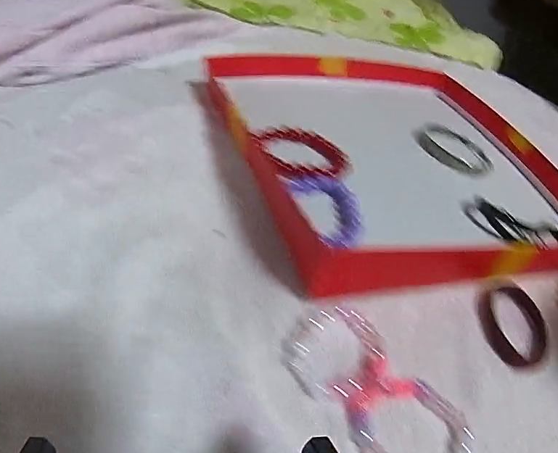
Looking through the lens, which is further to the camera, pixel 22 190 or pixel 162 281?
pixel 22 190

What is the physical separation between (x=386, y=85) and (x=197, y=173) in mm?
260

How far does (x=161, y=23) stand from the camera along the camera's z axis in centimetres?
50.8

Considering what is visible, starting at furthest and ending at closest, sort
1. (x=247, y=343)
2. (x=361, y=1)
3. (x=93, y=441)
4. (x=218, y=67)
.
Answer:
1. (x=361, y=1)
2. (x=218, y=67)
3. (x=247, y=343)
4. (x=93, y=441)

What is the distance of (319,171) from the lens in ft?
0.944

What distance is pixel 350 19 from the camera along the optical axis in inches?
28.32

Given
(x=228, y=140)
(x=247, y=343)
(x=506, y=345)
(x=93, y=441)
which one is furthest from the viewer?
(x=228, y=140)

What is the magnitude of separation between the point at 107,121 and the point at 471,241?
27.6 centimetres

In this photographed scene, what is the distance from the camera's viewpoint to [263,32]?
0.615m

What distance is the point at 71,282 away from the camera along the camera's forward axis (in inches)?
7.75

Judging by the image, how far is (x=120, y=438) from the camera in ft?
0.470

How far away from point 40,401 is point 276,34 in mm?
591

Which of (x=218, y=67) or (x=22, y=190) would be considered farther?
(x=218, y=67)

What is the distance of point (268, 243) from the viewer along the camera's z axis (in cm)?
24.0

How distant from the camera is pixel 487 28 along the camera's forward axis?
1.041 m

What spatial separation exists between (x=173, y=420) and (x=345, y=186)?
0.599ft

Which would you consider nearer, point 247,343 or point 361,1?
point 247,343

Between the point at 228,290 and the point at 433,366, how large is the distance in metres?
0.105

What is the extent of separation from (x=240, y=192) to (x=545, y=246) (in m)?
0.192

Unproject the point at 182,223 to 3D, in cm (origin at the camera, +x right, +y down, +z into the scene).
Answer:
(-5.3, -0.2, 24.3)

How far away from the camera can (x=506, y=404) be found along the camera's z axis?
0.603ft

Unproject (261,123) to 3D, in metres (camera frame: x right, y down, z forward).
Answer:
(-0.011, -0.079, 0.336)

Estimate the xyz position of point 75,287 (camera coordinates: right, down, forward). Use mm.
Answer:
(-97, 27, 195)
